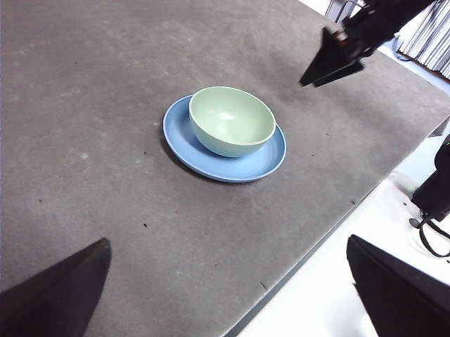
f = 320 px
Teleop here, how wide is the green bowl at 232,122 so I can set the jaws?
About 13.5 cm, judging by the image.
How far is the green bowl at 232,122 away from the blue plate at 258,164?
Estimated: 9.7 cm.
